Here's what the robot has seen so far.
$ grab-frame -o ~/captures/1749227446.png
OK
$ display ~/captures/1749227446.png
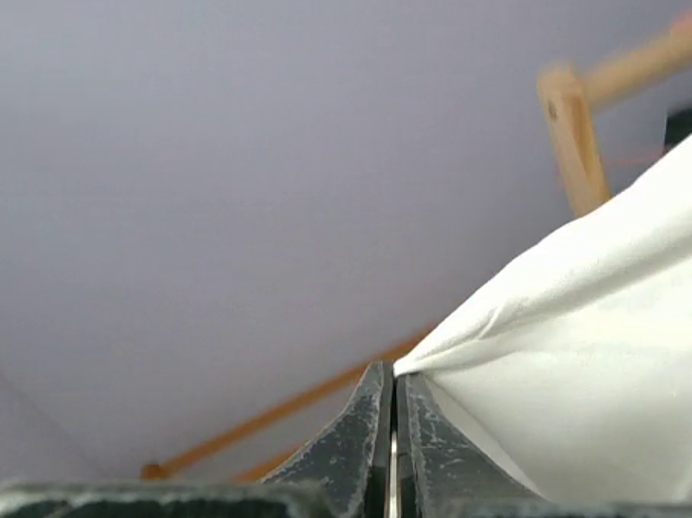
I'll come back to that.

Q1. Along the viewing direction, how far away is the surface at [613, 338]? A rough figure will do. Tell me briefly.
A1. Roughly 19 centimeters.

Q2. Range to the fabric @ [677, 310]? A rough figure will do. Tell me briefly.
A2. Maybe 19 centimeters.

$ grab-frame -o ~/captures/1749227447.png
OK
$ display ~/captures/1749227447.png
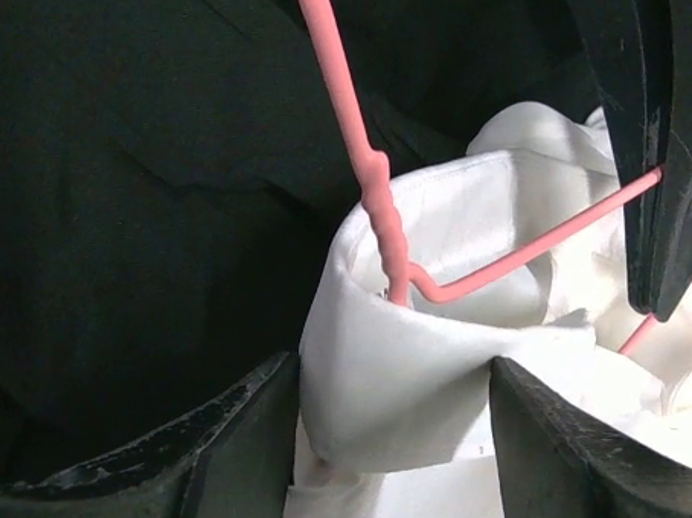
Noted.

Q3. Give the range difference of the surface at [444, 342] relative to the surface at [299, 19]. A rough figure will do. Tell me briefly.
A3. -6 centimeters, approximately.

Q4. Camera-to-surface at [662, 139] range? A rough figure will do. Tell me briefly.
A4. Around 17 centimeters.

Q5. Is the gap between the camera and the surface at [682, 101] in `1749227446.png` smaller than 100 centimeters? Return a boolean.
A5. True

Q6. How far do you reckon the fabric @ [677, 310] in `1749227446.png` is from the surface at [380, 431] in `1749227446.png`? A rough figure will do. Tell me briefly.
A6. About 14 centimeters.

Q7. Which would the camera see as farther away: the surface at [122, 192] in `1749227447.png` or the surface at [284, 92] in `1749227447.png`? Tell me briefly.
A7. The surface at [284, 92] in `1749227447.png` is more distant.

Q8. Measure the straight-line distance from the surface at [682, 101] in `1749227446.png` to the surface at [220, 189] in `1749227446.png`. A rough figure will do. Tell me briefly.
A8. The distance is about 51 centimeters.

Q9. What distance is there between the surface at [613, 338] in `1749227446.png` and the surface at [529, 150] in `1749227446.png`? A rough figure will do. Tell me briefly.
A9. 50 centimeters or so.

